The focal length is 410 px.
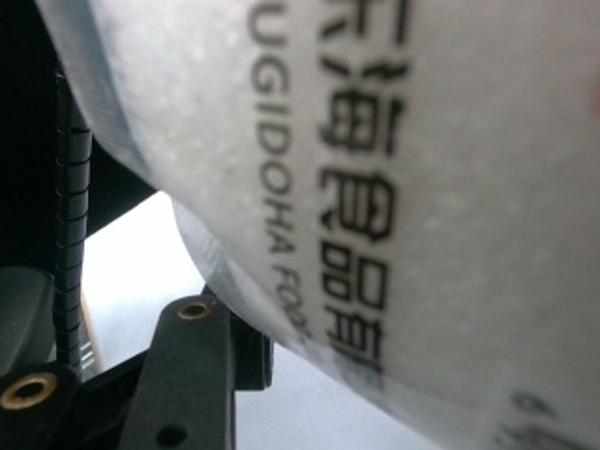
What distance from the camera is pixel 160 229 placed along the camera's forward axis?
1.111 ft

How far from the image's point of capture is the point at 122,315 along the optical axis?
28.6 cm

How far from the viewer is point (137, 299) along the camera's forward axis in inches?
11.51

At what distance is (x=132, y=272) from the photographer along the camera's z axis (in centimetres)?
31.5

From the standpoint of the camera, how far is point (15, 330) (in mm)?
183

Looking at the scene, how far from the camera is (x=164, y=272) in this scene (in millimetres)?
301

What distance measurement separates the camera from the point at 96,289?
0.316 metres

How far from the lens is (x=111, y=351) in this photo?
0.266m

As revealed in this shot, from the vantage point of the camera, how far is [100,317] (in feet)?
0.962
